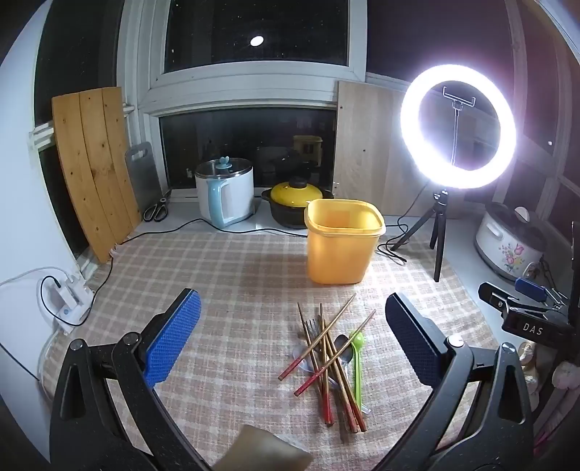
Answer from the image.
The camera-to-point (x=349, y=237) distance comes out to 13.9 inches.
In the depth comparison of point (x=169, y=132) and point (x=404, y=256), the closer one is point (x=404, y=256).
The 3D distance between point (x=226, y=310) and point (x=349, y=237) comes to 9.8 inches.
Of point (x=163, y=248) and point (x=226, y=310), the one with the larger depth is point (x=163, y=248).
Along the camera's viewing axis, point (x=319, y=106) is 23.4 inches out.
